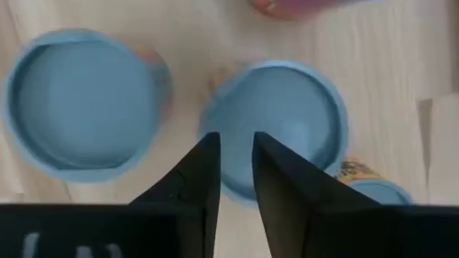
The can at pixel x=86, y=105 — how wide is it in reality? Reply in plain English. The real width of the can at pixel x=86, y=105 is roughly 2.7 inches.
